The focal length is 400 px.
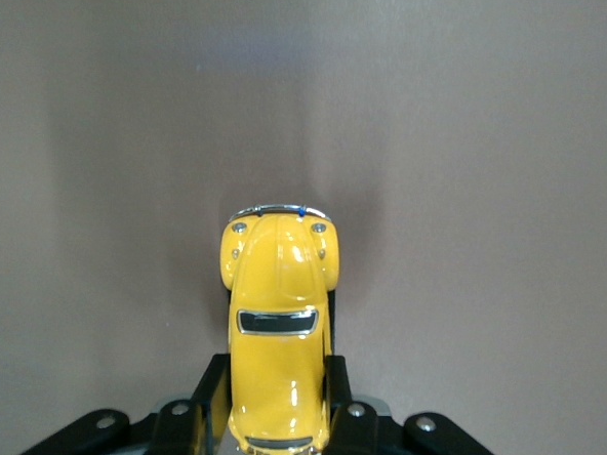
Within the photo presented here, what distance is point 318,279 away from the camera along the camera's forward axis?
5.76 inches

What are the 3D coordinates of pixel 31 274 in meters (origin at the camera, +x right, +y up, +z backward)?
(-0.119, -0.020, -0.172)

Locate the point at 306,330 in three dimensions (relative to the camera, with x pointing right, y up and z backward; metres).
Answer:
(0.001, -0.037, -0.142)

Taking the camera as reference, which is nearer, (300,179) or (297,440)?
(297,440)

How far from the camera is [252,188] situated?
0.549 ft

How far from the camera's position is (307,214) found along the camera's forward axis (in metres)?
0.160

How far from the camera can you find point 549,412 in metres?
0.182

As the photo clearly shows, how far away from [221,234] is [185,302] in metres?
0.035

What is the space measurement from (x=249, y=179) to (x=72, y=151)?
7.5 centimetres

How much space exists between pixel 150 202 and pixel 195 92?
4.9cm

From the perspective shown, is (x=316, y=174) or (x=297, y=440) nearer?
(x=297, y=440)

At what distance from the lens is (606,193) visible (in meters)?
0.168

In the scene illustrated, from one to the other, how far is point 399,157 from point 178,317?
118mm

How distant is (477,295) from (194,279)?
4.91 inches

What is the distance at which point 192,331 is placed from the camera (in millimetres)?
176

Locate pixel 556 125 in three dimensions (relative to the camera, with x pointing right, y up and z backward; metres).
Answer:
(0.106, 0.043, -0.164)

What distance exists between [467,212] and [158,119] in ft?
0.443

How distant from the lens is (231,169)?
0.166m

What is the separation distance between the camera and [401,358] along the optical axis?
0.178 metres

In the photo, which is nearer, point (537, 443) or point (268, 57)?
point (268, 57)

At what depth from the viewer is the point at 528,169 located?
0.167 meters
